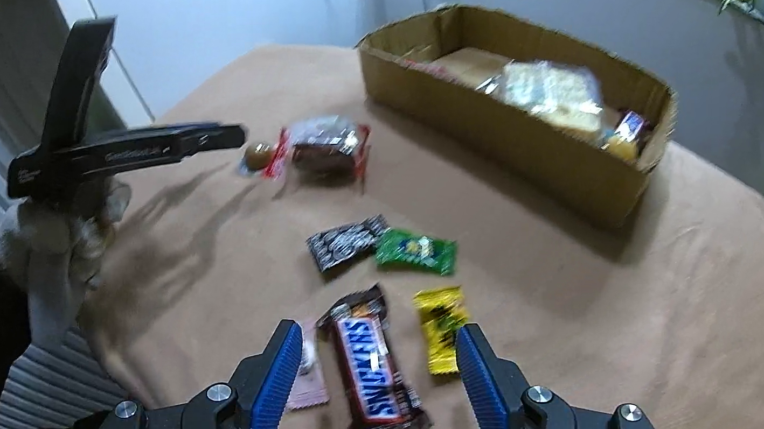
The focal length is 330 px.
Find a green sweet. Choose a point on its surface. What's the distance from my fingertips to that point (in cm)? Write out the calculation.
Where the fingertips would meet: at (378, 336), depth ≈ 12.9 cm
Green sweet: at (399, 245), depth ≈ 20.0 cm
Ahead = object depth - fingertip depth = 20.0 - 12.9 = 7.1 cm
Right of the fingertips ≈ 1.3 cm
Down from the fingertips ≈ -3.6 cm
Distance = sqrt(ahead^2 + right^2 + down^2) = sqrt(7.1^2 + 1.3^2 + (-3.6)^2) = 8.1 cm
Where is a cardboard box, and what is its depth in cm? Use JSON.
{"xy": [557, 165], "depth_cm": 18.6}
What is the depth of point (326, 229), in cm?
22.3
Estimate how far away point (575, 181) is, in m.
0.182
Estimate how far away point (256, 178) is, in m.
0.265
